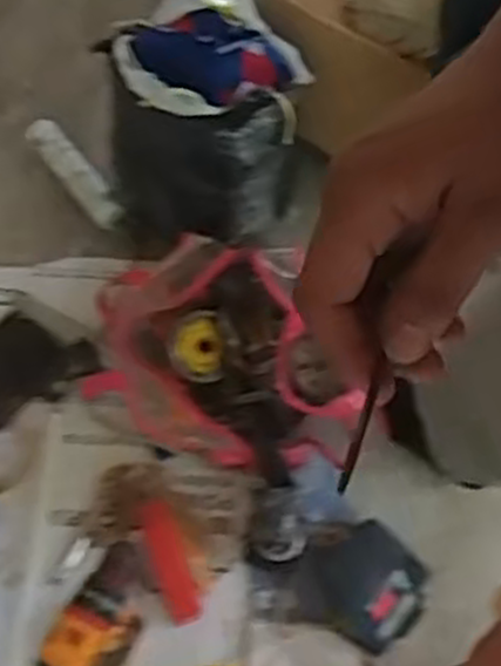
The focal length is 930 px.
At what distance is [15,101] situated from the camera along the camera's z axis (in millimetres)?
1525

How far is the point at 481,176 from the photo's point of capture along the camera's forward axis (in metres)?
0.31

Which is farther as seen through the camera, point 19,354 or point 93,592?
point 19,354

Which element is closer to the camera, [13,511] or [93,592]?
[93,592]

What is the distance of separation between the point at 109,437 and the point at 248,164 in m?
0.42

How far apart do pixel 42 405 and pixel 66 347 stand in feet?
0.28

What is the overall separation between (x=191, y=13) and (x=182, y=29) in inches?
1.18

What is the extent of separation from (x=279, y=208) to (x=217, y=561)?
1.641 ft

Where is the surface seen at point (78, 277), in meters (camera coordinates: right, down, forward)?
(-0.263, -0.086, 1.421)

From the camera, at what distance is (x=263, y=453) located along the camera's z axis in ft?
4.17

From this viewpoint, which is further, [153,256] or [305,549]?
[153,256]

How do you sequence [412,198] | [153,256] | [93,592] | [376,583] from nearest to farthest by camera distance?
[412,198] < [93,592] < [376,583] < [153,256]

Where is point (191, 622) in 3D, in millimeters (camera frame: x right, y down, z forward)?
(-72, 350, 1199)

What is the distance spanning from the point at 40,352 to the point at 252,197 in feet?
1.22

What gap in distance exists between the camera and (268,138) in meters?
1.26

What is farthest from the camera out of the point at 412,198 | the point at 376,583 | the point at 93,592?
the point at 376,583

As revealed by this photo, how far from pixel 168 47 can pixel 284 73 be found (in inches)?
6.36

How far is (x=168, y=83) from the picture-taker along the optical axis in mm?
1166

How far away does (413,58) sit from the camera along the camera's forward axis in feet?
4.22

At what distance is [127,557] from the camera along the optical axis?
1047 mm

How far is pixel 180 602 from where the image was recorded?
3.981 ft

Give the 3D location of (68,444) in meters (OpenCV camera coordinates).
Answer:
(-0.248, 0.150, 1.303)

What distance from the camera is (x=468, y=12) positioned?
1.27 m
